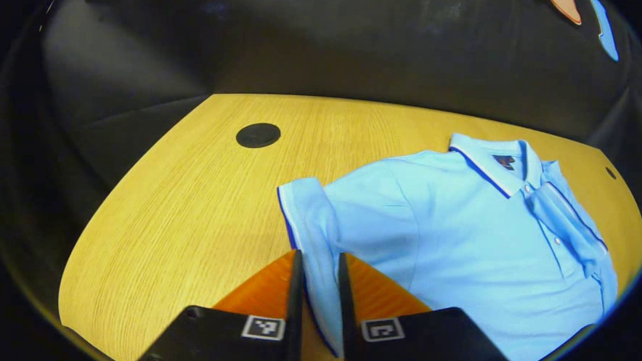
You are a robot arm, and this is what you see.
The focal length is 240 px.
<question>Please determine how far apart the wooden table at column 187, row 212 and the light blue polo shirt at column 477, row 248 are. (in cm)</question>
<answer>24.9 cm</answer>
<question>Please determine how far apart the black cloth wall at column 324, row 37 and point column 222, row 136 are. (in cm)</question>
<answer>20.3 cm</answer>
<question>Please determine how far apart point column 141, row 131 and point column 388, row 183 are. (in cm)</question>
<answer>45.6 cm</answer>
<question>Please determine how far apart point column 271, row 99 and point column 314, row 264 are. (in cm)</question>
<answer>29.6 cm</answer>
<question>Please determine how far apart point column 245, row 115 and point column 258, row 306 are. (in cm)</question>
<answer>28.7 cm</answer>
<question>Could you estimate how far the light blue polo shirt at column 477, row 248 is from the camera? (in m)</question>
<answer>0.154 m</answer>
